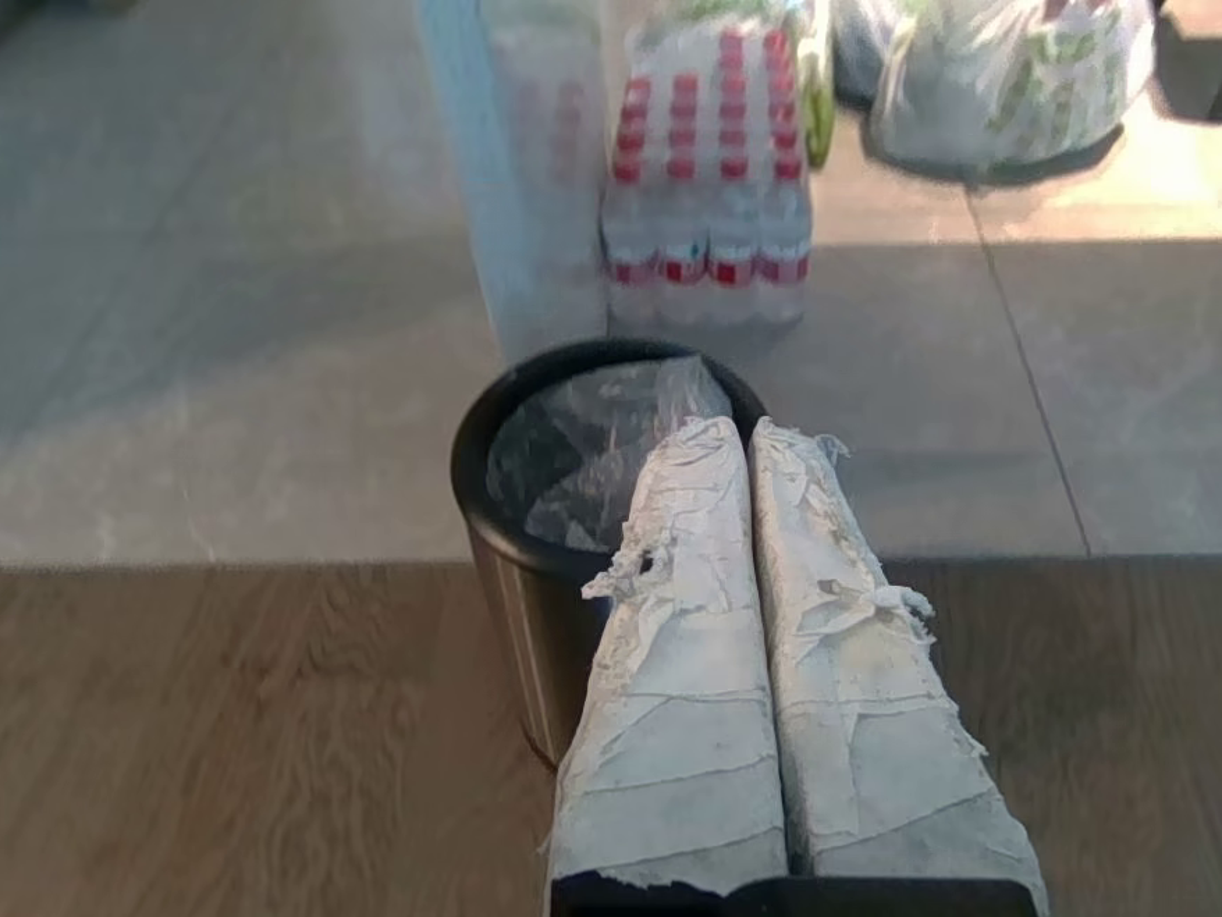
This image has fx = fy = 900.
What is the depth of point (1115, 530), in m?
0.933
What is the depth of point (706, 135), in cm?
108.7
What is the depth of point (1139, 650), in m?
0.844
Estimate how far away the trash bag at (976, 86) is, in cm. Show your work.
Physical span ≈ 37.6 cm
Endpoints: (880, 86), (1141, 86)
Apparent span = 1141 - 880 = 261 px
Depth = focal length * physical span / apparent span = 900 * 37.6 / 261 = 129.7 cm
